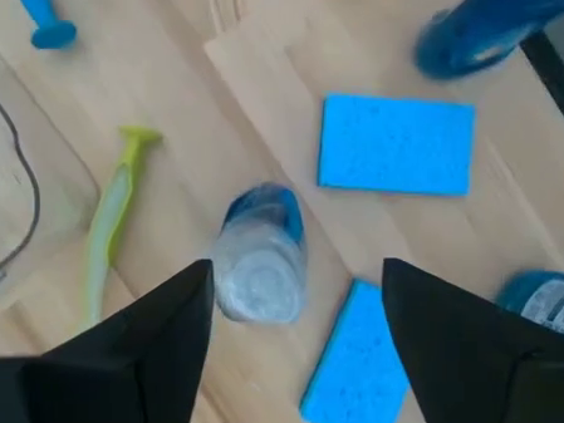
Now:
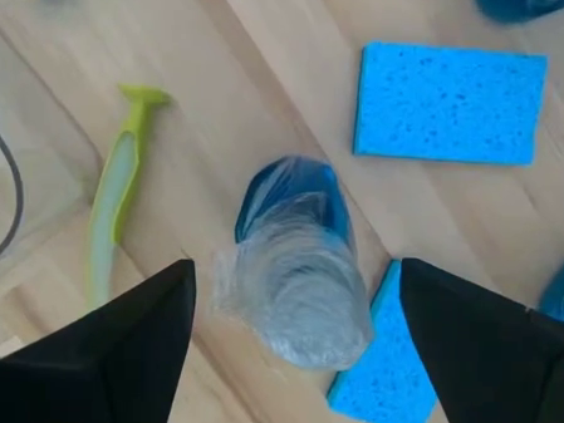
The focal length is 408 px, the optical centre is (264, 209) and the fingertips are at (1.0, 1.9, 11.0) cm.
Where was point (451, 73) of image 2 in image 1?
[398, 119]
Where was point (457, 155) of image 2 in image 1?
[406, 186]
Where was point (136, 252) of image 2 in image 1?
[126, 274]
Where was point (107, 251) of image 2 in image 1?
[101, 271]
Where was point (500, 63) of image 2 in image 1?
[438, 111]
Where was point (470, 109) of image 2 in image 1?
[414, 148]
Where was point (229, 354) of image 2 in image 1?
[209, 368]
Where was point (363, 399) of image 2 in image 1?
[332, 409]
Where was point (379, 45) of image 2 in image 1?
[337, 96]
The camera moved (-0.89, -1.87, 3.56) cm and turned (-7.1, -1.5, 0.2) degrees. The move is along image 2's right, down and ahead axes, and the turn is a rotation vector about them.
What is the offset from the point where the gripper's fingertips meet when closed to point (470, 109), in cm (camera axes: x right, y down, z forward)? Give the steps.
Match in image 1: (414, 148)
Lens distortion: small
With the camera's turn undone = (414, 148) rotated by (7.1, 1.5, -0.2) degrees = (430, 94)
Disparity in x = 430 - 470 = -40 px
Pixels from centre = 430 - 264 = 166 px
Depth = (focal length * move right - pixels from centre * move ahead) / disparity = (408 * (-0.89) - 166 * 3.56) / (-40) = (-363.12 - 590.96) / (-40) = -954.08 / (-40) = 23.9 cm
Right of the camera = (x - centre x) * depth / focal length = (470 - 264) * 23.9 / 408 = 12.1 cm
Down from the camera = (y - centre y) * depth / focal length = (109 - 209) * 23.9 / 408 = -5.9 cm
From the fingertips = (right, down, depth) - fingertips = (12.1, -5.9, 23.9) - (1.0, 1.9, 11.0) = (11.1, -7.8, 12.9) cm
Is that point where the fingertips would close? no
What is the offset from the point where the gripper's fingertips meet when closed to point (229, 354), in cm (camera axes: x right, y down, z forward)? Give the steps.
Match in image 1: (209, 368)
Lens distortion: small
With the camera's turn undone = (209, 368) rotated by (7.1, 1.5, -0.2) degrees = (222, 312)
Disparity in y = 312 - 354 = -42 px
Pixels from centre = 312 - 209 = 103 px
Depth = (focal length * move down - pixels from centre * move ahead) / disparity = (408 * (-1.87) - 103 * 3.56) / (-42) = (-762.96 - 366.68) / (-42) = -1129.64 / (-42) = 26.9 cm
Right of the camera = (x - centre x) * depth / focal length = (229 - 264) * 26.9 / 408 = -2.3 cm
Down from the camera = (y - centre y) * depth / focal length = (354 - 209) * 26.9 / 408 = 9.6 cm
From the fingertips = (right, down, depth) - fingertips = (-2.3, 9.6, 26.9) - (1.0, 1.9, 11.0) = (-3.3, 7.7, 15.9) cm
Is that point where the fingertips would close? no
